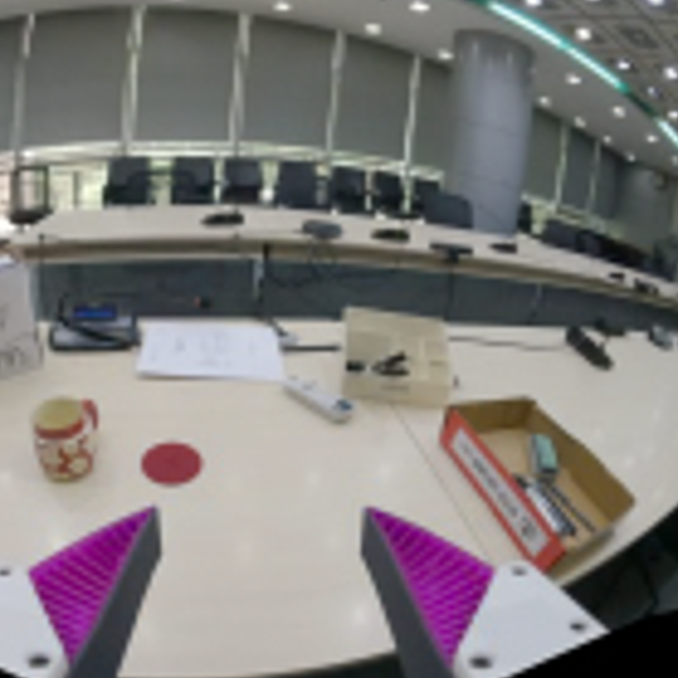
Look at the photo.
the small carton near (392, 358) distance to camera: 30.6 in
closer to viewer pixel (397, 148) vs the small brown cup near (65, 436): the small brown cup near (65, 436)
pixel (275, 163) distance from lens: 214.2 in
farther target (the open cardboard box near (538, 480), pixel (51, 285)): pixel (51, 285)
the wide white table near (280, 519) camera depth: 20.1 in
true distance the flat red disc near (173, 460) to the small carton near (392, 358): 16.6 in
